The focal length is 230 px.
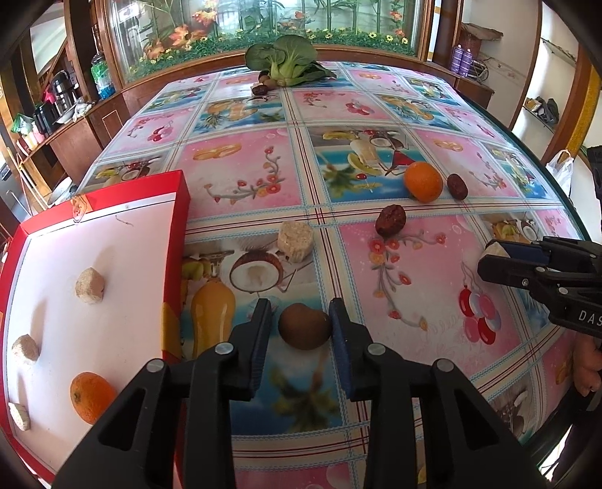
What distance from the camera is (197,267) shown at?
0.475 ft

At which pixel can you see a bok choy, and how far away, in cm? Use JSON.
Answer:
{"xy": [286, 60], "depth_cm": 30.4}

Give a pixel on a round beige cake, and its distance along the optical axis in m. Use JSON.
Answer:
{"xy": [295, 241], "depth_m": 0.139}

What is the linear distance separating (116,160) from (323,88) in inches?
13.84

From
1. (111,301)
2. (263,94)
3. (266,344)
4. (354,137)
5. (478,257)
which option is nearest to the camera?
(266,344)

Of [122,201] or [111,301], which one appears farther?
[122,201]

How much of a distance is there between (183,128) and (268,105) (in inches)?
5.01

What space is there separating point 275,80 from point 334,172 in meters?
0.271

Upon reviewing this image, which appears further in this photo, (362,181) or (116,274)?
(362,181)

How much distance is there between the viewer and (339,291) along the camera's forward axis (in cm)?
13.5

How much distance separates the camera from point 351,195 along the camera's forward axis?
18.1 cm

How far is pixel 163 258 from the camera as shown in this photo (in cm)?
14.2

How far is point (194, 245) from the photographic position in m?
0.155

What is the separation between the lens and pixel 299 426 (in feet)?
0.300

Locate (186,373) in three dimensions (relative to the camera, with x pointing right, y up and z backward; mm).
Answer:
(-40, -45, -67)

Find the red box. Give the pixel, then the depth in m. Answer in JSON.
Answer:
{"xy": [180, 211], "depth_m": 0.148}

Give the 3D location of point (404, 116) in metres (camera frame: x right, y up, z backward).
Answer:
(0.159, 0.197, -0.280)

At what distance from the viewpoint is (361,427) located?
89 millimetres

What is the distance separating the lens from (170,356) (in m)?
0.091

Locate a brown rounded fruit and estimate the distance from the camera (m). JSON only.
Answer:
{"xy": [305, 330], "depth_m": 0.103}

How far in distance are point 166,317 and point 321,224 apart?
116 mm
